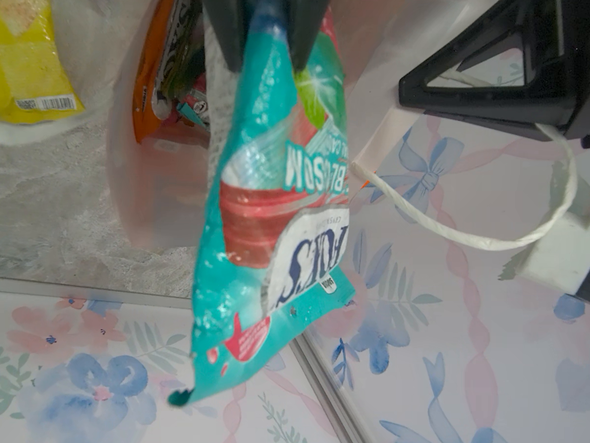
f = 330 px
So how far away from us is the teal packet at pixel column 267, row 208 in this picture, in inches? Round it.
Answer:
Close to 3in.
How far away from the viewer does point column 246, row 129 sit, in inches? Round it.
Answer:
That's 3in.
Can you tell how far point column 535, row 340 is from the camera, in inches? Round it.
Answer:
I'd say 17in.
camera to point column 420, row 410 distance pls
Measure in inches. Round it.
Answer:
The depth is 20in.
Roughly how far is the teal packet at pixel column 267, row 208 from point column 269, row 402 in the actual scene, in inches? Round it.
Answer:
22in
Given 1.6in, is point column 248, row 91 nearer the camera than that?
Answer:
no
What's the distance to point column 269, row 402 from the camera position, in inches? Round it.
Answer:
It's roughly 21in from the lens.
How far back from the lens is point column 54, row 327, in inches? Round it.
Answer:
It's about 17in away.
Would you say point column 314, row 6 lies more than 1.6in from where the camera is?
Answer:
yes
